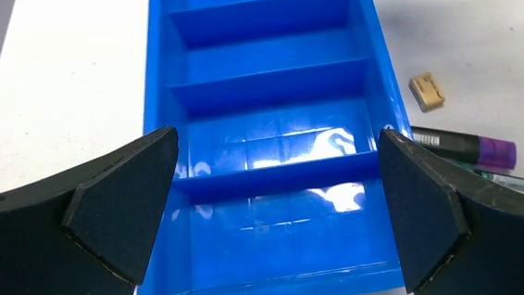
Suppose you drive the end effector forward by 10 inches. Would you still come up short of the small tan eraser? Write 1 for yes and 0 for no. 0
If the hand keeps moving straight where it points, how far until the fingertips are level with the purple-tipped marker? 3.5 inches
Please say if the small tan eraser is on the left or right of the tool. right
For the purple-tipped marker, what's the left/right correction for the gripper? right: 6.6 inches
